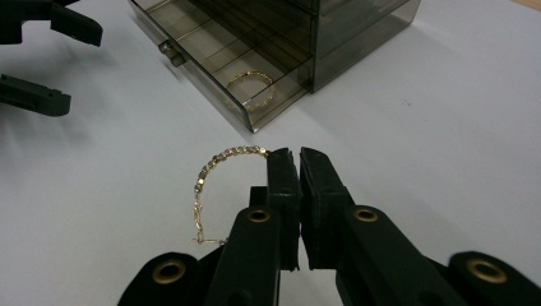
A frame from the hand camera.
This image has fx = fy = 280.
Depth reading at pixel [294, 91] (meters)? Digits only.
0.224
pixel [500, 68] or pixel [204, 221] nearer to camera
pixel [204, 221]
does the camera sit more than 0.098 m from pixel [15, 202]
yes
How far does the camera sit from pixel [64, 120] (meters)? Digits only.
0.245
Quick one: depth of pixel [51, 60] (meters)? Digits only.
0.294
What's the camera depth reading for pixel [197, 36] (meters)? Digits only.
0.289
Tell me the distance between pixel [64, 120] and pixel [204, 221]. Use meters. Digits only.
0.170
